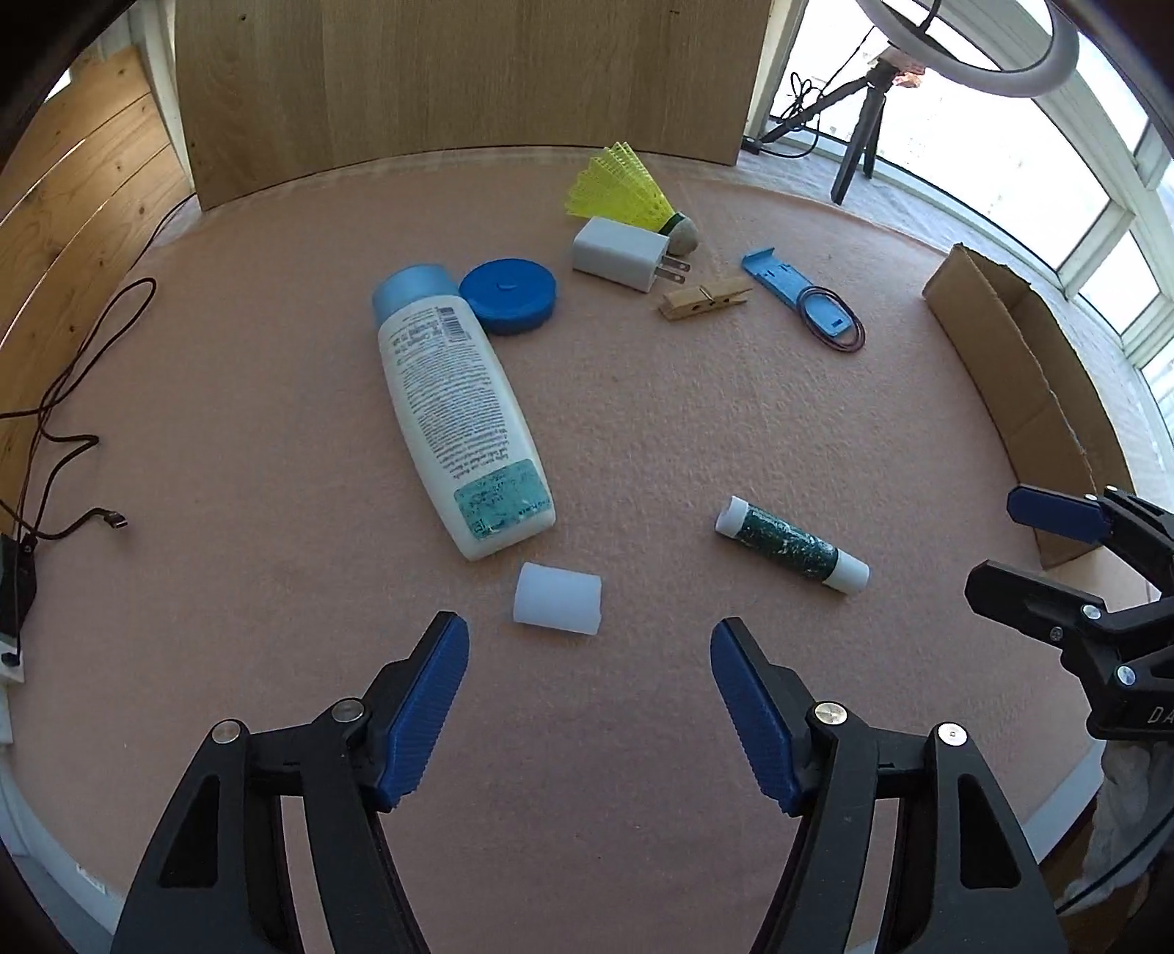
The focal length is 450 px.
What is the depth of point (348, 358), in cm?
19.7
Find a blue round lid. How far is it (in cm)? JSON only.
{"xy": [508, 296], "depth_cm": 20.3}
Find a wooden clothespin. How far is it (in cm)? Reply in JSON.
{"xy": [705, 301], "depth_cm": 22.1}
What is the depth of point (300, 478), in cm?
17.0
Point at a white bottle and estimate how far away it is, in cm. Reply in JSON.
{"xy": [459, 397], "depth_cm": 16.2}
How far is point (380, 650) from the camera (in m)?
0.147
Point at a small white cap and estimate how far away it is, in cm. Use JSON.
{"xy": [558, 599], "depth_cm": 15.1}
